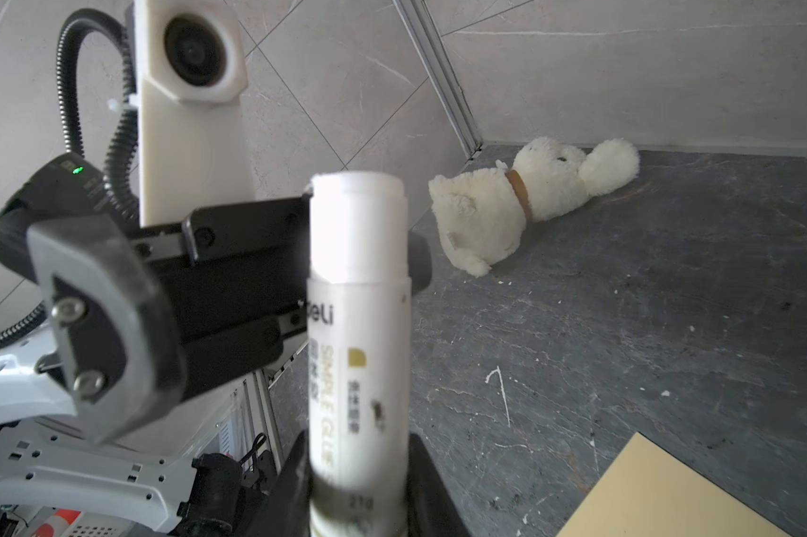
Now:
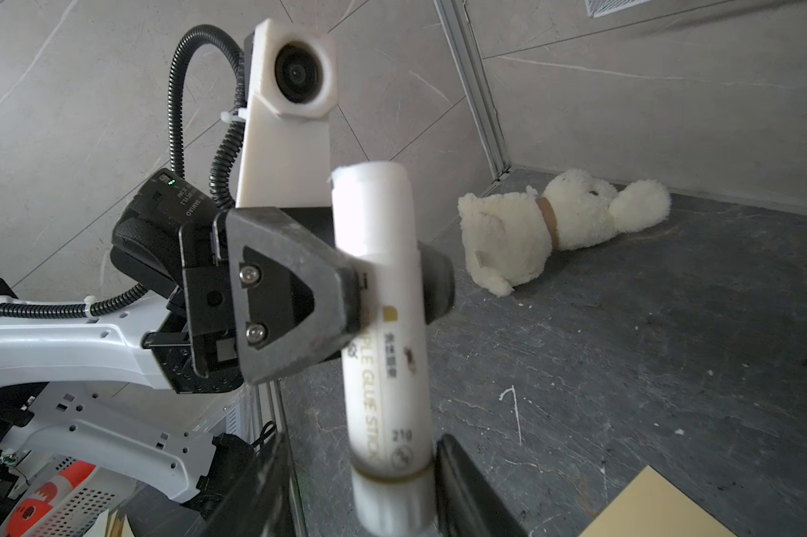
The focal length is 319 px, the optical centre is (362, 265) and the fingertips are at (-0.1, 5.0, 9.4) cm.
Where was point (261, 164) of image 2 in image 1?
[163, 158]
